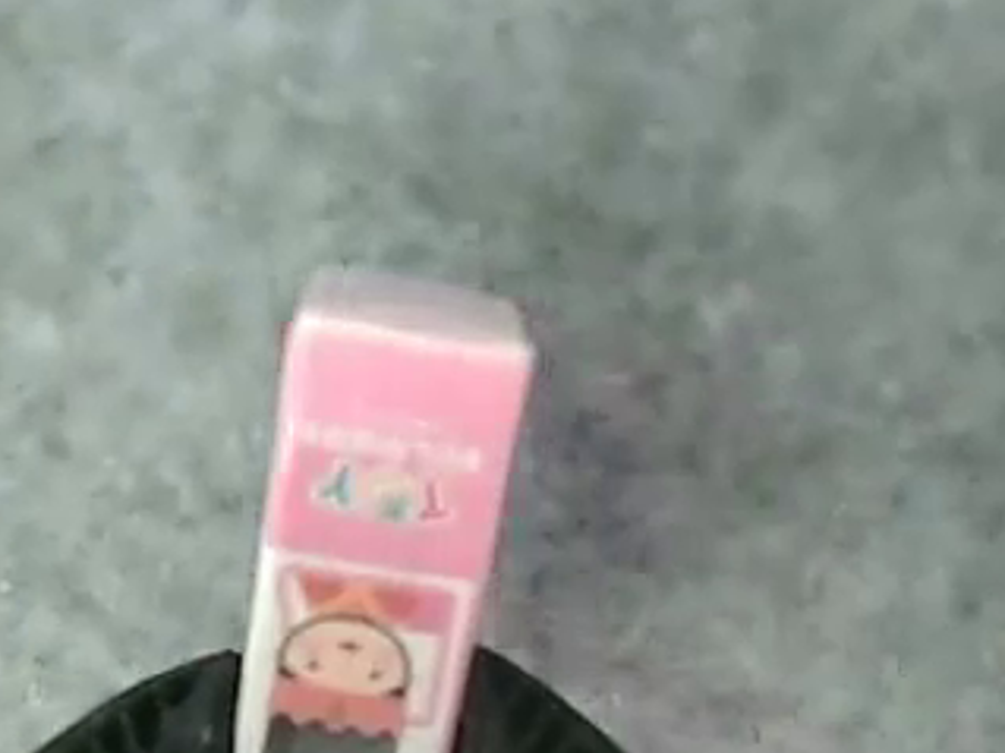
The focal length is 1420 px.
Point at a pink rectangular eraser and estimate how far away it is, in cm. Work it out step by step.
Location: (363, 568)
Endpoints: (250, 636), (463, 677)
Apparent span = √((463 - 250)² + (677 - 636)²) = 217 px
True span ≈ 1.7 cm
Depth = focal length × true span / apparent span = 1420 × 1.7 / 217 = 11.1 cm
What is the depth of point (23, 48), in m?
0.13
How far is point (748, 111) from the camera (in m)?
0.13
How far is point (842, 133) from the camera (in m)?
0.13
